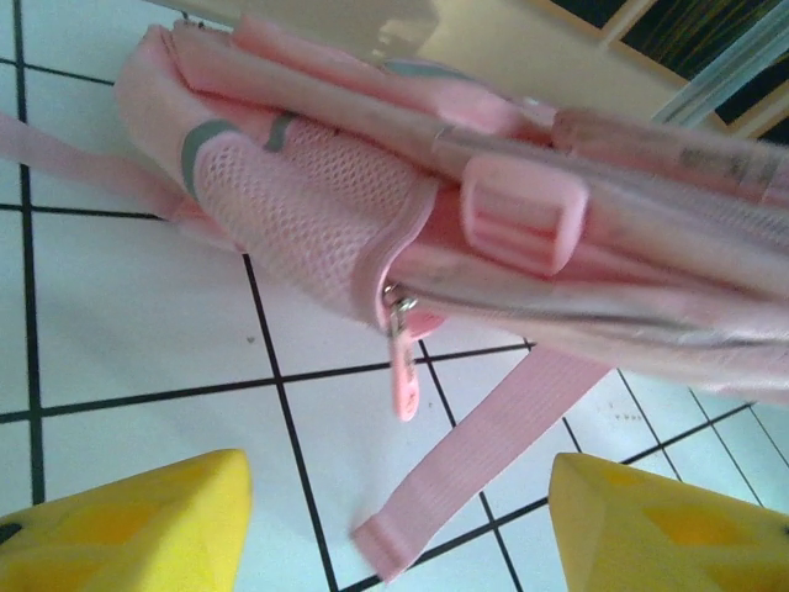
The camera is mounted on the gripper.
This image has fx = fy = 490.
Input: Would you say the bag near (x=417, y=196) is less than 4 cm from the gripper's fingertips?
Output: No.
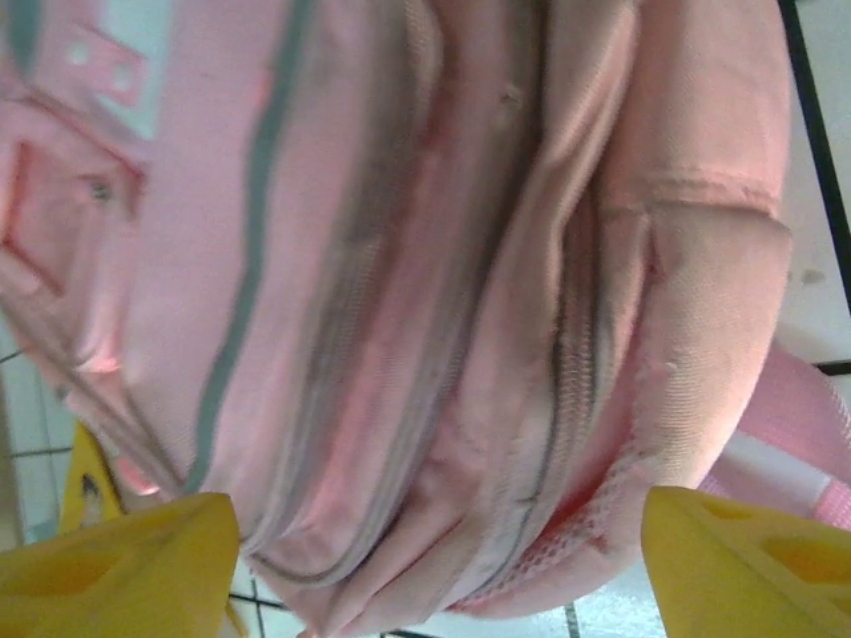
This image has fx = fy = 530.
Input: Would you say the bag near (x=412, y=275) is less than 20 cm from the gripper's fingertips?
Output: Yes.
